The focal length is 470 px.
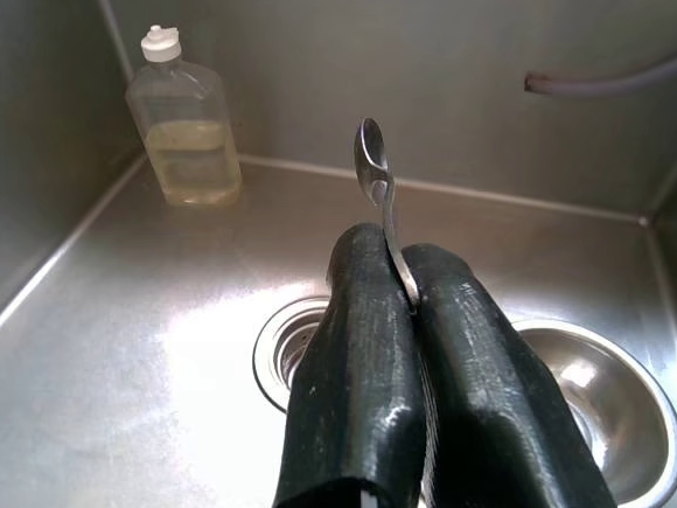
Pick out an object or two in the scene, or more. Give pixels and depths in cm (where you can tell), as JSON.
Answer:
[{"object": "small metal spoon", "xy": [374, 175]}, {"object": "drain", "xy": [284, 353], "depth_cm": 36.0}, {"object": "small steel bowl", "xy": [625, 423], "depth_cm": 28.7}]

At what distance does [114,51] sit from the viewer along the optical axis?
16.96 inches

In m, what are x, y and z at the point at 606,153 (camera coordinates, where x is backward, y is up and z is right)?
(-0.394, 0.084, 0.224)

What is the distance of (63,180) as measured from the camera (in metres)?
0.406

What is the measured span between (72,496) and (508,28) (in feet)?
1.429

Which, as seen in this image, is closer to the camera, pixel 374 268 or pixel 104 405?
pixel 374 268

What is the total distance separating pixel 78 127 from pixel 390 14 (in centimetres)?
28.7

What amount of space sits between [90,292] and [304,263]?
184 mm

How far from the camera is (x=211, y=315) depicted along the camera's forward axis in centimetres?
38.1

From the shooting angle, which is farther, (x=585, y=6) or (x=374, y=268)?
(x=585, y=6)

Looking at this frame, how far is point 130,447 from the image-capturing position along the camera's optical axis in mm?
311

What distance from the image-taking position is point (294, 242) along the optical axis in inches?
16.93

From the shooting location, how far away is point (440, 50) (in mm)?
367

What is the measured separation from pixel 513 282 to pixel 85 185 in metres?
0.395

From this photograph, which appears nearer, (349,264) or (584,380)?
(349,264)

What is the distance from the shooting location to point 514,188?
44.2 cm

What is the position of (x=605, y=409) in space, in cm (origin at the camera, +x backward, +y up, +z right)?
(-29.3, -9.5, 16.4)

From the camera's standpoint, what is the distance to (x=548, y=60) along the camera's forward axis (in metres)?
0.352
